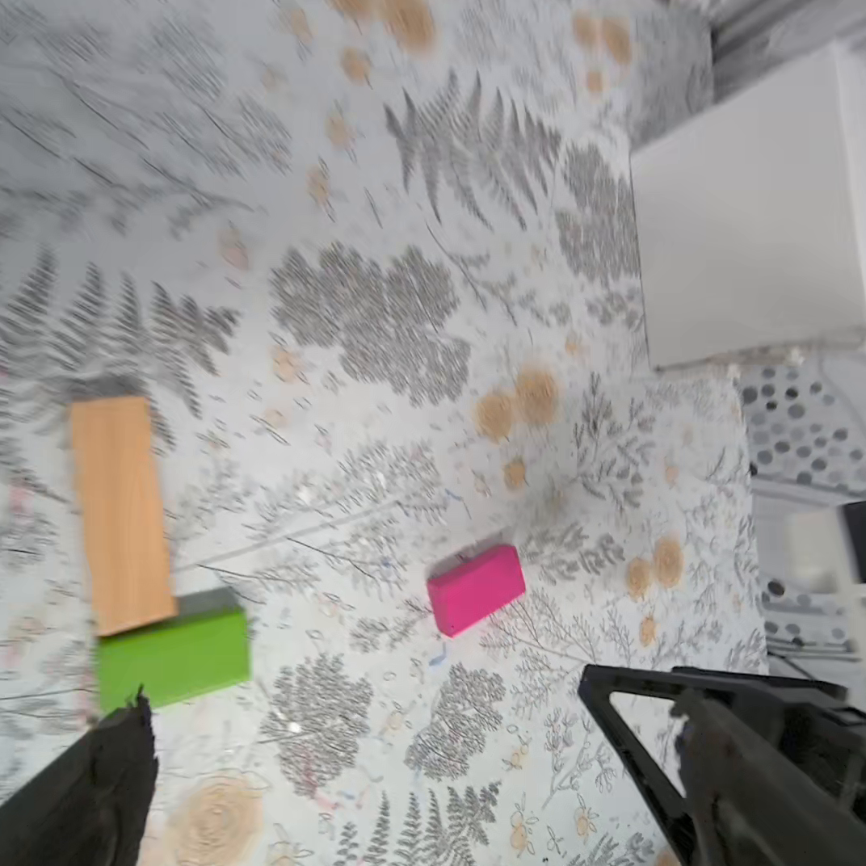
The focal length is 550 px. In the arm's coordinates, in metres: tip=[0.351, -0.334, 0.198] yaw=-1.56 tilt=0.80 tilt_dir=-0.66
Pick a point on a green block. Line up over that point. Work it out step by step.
Green block: at (172, 657)
Going straight down, the gripper lands at: (188, 583)
Error right in the image ~ -0.007 m
Error up in the image ~ -0.026 m
Image right, in the arm's axes = (cos(yaw), sin(yaw)) = (cos(-1.56), sin(-1.56)) = (0.011, -1.000)
Image up, in the arm's axes = (-sin(yaw), cos(yaw)) = (1.000, 0.011)
Move = error right * image right + error up * image up = -0.007 * (0.011, -1.000) + (-0.026) * (1.000, 0.011) = (-0.026, 0.007) m
Goal = tip + move = (0.351, -0.334) + (-0.026, 0.007) = (0.325, -0.327) m
Distance to move = sqrt((-0.026)**2 + 0.007**2) = 0.027 m
Already lined up (within 0.02 m)? 0.027 >= 0.02, so no
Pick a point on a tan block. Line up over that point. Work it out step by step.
Tan block: at (122, 514)
Going straight down, the gripper lands at: (188, 583)
Error right in the image ~ -0.030 m
Error up in the image ~ 0.030 m
Image right, in the arm's axes = (cos(yaw), sin(yaw)) = (cos(-1.56), sin(-1.56)) = (0.011, -1.000)
Image up, in the arm's axes = (-sin(yaw), cos(yaw)) = (1.000, 0.011)
Move = error right * image right + error up * image up = -0.030 * (0.011, -1.000) + 0.030 * (1.000, 0.011) = (0.030, 0.030) m
Goal = tip + move = (0.351, -0.334) + (0.030, 0.030) = (0.381, -0.304) m
Distance to move = sqrt(0.030**2 + 0.030**2) = 0.042 m
Already lined up (within 0.02 m)? 0.042 >= 0.02, so no
